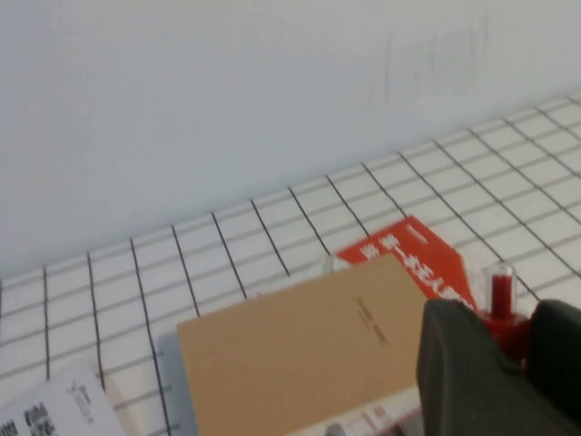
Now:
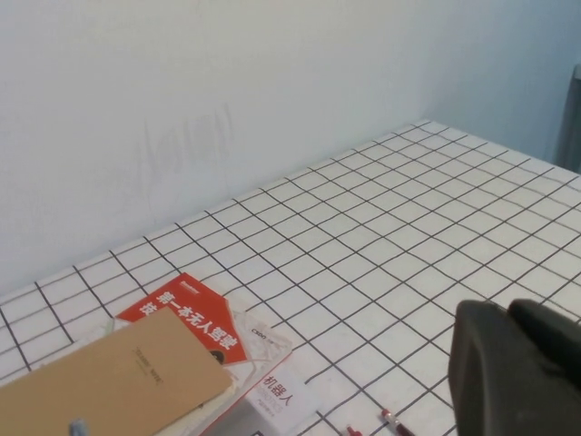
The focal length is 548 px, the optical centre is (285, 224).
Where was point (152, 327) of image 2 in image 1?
[374, 274]
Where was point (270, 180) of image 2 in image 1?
[515, 109]
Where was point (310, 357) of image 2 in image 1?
hidden
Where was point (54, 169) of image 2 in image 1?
[284, 84]
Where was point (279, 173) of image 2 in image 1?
[525, 101]
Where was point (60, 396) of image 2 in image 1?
[278, 334]
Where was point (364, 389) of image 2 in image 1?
out of view
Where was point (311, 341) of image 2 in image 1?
hidden
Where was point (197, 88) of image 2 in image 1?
out of view
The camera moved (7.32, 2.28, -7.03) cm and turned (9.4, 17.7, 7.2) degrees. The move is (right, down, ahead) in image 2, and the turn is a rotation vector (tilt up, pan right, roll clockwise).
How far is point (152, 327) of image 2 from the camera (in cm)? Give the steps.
Match in image 1: (374, 274)
Lens distortion: small
Corrected for the turn = (374, 274) rotated by (-9.4, -17.7, -7.2) degrees = (215, 366)
Parallax in x = 215 - 152 = 63 px
Pixels from centre = 215 - 285 = -70 px
Depth = (focal length * move right - pixels from centre * move ahead) / parallax = (548 * 7.32 - (-70) * (-7.03)) / 63 = (4011.36 - 492.1) / 63 = 3519.26 / 63 = 55.9 cm
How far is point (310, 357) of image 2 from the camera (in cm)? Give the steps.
Match in image 1: hidden, so can't triangulate
Depth ~ 54.2 cm
